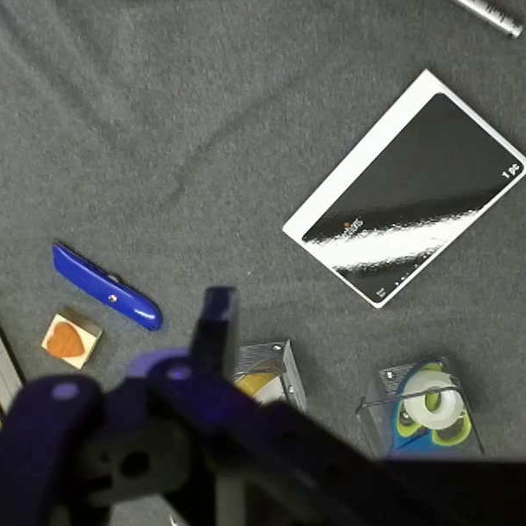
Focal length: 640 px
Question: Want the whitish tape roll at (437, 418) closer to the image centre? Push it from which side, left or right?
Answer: right

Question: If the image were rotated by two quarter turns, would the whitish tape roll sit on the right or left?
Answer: left

